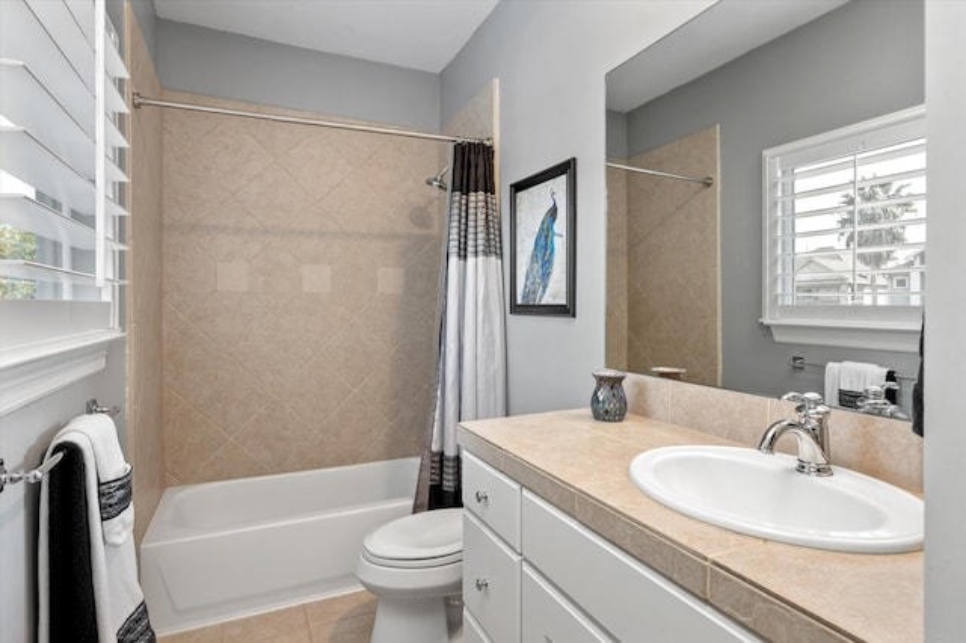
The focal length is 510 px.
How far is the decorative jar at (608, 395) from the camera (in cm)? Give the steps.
Endpoints: (608, 368), (608, 422)
Actual span: about 16.1 cm
Span in the image = 422 - 368 = 54 px
Depth = focal length * actual span / span in the image = 510 * 16.1 / 54 = 152.1 cm
